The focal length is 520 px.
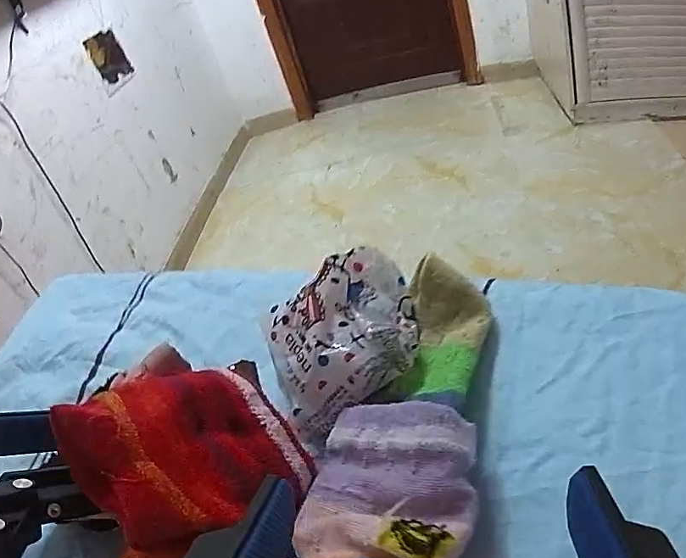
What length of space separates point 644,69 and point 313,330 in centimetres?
195.4

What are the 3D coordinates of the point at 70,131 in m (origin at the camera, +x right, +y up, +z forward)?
(-0.795, 0.445, 1.323)

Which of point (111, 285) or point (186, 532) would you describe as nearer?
point (186, 532)

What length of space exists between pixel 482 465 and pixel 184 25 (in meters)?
2.360

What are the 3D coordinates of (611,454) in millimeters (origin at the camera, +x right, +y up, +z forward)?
(89, -57, 150)

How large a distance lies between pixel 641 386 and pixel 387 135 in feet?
6.710

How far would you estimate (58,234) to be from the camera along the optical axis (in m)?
1.236

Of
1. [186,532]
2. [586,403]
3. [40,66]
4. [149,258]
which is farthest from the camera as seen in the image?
[149,258]

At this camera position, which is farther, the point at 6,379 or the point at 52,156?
the point at 52,156

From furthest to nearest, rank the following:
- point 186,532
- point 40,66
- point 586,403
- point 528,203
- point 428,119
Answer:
point 428,119
point 528,203
point 40,66
point 586,403
point 186,532

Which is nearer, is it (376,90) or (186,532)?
(186,532)

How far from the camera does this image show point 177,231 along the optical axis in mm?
1833

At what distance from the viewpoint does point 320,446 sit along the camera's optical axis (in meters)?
0.186

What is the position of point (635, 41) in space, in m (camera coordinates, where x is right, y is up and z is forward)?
(0.995, 0.904, 1.524)

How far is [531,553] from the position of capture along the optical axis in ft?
0.446

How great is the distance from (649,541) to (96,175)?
1619mm

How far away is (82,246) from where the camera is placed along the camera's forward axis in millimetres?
1331

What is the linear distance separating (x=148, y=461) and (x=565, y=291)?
6.90 inches

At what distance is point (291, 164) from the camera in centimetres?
217.0

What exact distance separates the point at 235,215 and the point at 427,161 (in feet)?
2.461

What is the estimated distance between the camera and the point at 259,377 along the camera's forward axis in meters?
0.229

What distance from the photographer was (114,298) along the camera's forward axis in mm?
324

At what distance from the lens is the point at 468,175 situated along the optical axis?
1.709m
